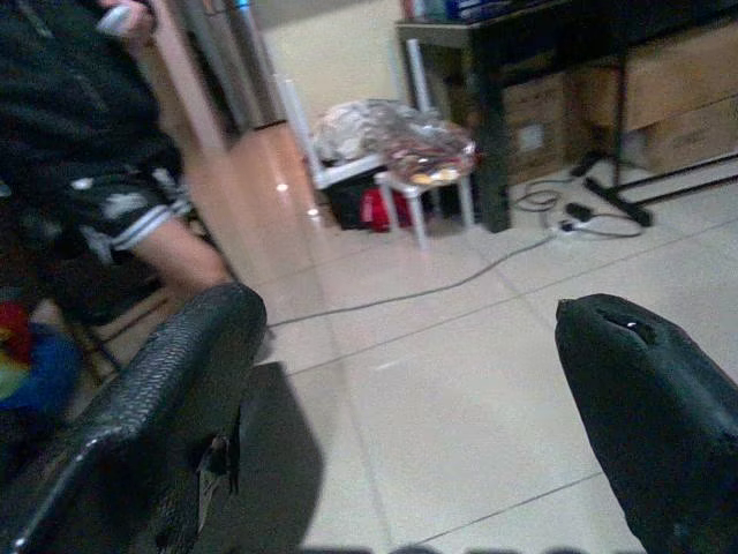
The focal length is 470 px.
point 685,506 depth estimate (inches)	2.6
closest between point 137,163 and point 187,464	point 187,464
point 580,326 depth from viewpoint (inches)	3.4
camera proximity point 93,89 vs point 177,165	point 93,89
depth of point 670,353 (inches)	2.7
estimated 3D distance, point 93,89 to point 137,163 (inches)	5.6
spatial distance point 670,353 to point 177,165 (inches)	42.4
